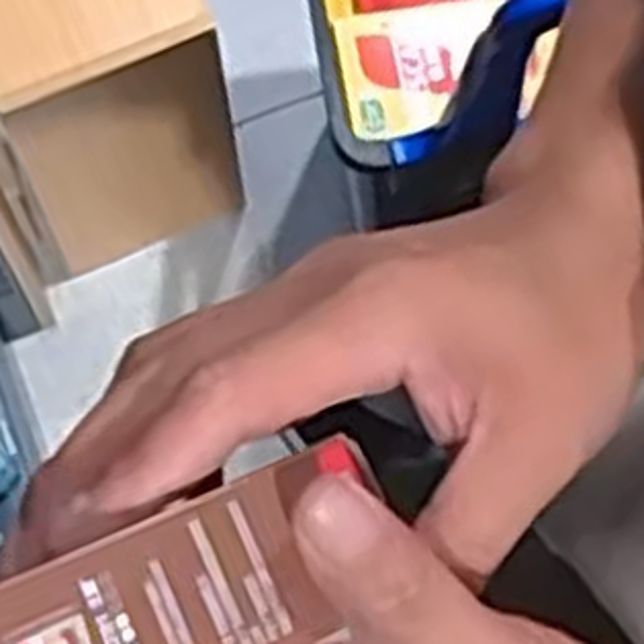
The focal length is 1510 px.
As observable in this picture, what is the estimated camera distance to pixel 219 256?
5.459ft

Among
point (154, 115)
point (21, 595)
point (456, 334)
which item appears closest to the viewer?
point (21, 595)

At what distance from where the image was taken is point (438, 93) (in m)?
0.980

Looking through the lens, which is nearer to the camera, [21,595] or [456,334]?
[21,595]

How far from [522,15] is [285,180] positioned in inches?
36.75

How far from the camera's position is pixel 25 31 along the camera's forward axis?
130.4 centimetres

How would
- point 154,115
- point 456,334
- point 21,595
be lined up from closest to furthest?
point 21,595, point 456,334, point 154,115

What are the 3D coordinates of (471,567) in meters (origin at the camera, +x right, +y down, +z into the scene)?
(0.034, 0.055, 0.342)

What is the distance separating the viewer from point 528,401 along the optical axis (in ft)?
1.131

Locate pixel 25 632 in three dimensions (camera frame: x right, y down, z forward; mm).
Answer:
(-56, 59, 293)

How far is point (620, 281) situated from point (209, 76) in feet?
3.423

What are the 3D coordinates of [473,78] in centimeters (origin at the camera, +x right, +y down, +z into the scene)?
(8.7, -14.0, 85.5)

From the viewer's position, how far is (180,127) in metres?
1.440

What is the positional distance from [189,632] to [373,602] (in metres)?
0.037

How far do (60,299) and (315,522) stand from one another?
1338 mm

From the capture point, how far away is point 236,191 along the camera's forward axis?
1609mm

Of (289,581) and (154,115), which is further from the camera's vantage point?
(154,115)

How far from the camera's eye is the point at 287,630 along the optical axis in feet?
1.014

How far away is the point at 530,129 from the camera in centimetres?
40.8

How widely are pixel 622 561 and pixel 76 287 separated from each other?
1.272 m

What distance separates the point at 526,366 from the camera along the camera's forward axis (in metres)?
0.343

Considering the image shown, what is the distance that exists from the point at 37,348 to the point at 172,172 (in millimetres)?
250
